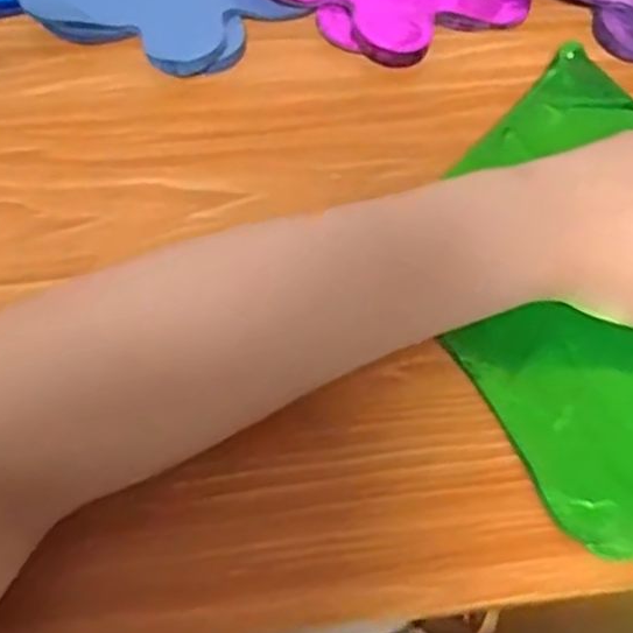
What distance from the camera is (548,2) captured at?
48.8 centimetres

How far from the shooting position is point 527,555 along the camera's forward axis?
0.365 metres

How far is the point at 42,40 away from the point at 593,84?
304 millimetres

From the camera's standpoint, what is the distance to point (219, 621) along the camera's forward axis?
356 millimetres

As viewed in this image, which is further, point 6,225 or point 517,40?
point 517,40

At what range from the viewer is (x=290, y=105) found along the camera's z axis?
46.3 cm

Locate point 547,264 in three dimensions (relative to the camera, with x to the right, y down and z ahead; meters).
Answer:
(0.093, -0.022, 0.346)

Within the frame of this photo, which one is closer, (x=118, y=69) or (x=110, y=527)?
(x=110, y=527)

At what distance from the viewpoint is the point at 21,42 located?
0.465 metres

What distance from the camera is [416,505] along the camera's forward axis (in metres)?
0.372

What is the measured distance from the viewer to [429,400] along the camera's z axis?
0.385 metres

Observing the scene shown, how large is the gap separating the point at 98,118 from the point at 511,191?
0.744 ft

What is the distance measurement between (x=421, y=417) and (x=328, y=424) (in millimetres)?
42

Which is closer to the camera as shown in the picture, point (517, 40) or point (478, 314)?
point (478, 314)

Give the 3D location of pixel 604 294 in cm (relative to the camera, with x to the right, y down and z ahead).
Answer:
(11.7, -1.0, 35.1)

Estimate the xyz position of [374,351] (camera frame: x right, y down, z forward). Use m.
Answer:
(0.023, 0.013, 0.346)

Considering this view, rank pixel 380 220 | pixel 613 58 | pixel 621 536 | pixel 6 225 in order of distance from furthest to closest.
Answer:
1. pixel 613 58
2. pixel 6 225
3. pixel 621 536
4. pixel 380 220

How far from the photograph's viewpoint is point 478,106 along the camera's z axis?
1.551 ft

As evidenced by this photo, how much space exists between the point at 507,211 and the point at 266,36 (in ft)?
0.655

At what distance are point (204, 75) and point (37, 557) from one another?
25.7 centimetres

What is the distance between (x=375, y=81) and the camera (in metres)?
0.468

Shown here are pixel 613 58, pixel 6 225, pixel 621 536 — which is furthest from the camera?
pixel 613 58

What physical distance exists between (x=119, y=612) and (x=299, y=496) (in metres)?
0.083
